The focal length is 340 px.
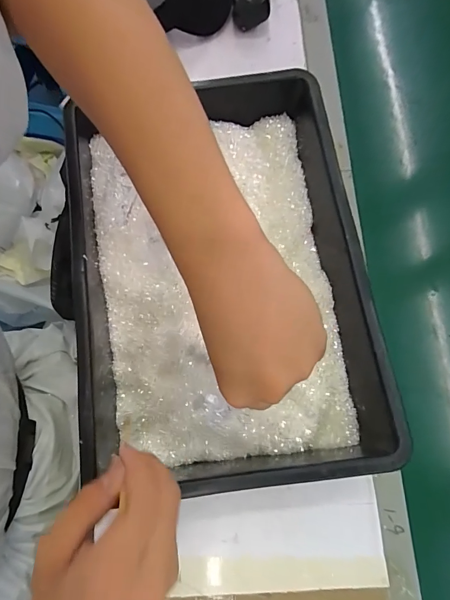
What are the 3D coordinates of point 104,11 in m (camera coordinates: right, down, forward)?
(-0.070, -0.160, 0.206)

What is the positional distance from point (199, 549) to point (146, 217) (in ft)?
1.170

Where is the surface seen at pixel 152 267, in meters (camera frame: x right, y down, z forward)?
(-0.083, -0.034, 0.382)

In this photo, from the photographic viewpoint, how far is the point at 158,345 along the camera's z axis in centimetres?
35.1

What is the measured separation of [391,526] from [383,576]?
47 millimetres

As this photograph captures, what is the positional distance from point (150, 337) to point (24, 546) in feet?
0.934

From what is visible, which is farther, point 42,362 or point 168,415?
point 42,362

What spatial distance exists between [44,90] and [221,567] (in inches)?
67.14

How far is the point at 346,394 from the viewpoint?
1.159 ft

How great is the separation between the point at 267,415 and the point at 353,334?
11.7 centimetres

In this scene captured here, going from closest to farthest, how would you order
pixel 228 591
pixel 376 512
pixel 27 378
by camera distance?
1. pixel 228 591
2. pixel 376 512
3. pixel 27 378

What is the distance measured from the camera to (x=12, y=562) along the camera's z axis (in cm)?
33.5

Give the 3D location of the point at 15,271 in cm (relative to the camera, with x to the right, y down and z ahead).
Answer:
(-57.3, -7.3, 89.0)

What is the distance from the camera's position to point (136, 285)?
1.214 ft

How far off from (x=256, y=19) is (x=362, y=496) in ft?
2.097

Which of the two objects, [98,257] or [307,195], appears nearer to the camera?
[98,257]

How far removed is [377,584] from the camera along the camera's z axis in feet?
1.058

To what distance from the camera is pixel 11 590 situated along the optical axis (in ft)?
1.104

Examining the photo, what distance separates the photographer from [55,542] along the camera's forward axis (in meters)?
0.173

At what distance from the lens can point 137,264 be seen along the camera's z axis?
37.9 centimetres

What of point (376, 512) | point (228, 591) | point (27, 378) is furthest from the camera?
point (27, 378)

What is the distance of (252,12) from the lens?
53.9 centimetres

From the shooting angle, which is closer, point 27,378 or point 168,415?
point 168,415
